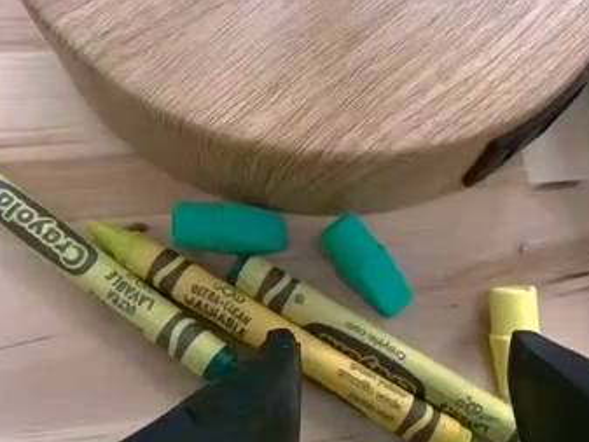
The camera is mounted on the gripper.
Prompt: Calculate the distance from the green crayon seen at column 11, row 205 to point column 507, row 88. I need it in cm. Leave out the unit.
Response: 10.7

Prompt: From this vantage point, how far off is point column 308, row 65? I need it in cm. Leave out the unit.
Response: 11.0

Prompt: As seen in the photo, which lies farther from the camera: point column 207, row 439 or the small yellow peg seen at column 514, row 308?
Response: small yellow peg seen at column 514, row 308

